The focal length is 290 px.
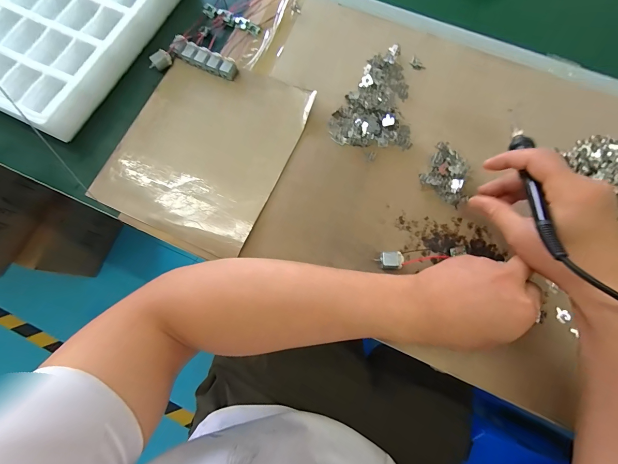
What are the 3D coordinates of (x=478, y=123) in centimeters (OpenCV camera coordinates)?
(21.5, -13.7, 36.9)

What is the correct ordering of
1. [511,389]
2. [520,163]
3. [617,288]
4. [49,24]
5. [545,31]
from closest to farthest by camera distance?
[617,288] → [520,163] → [511,389] → [49,24] → [545,31]

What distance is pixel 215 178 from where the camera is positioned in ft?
1.184

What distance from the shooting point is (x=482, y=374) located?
0.323 m

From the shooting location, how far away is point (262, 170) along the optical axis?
14.23 inches

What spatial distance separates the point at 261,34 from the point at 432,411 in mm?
623

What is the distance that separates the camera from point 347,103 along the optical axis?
0.377 m

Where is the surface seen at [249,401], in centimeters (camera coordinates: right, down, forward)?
(-8.7, 24.6, 42.6)

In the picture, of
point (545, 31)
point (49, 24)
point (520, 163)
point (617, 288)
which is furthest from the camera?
point (545, 31)

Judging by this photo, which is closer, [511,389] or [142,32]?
[511,389]

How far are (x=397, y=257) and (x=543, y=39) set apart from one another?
1151 millimetres

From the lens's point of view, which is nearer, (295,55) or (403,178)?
(403,178)

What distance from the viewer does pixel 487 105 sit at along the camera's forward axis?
374 millimetres

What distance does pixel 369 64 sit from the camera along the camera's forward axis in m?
0.386

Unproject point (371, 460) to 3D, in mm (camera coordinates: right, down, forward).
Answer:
(80, 290, 371)

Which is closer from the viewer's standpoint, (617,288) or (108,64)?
(617,288)

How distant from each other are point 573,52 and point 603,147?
0.917m

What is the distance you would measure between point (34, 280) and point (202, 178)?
1020 millimetres

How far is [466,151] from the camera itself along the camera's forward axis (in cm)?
36.0

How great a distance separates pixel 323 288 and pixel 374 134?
210 mm

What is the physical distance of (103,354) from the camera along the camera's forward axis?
0.244 meters

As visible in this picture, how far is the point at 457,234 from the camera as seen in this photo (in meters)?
0.341

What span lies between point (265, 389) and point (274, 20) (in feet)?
1.736
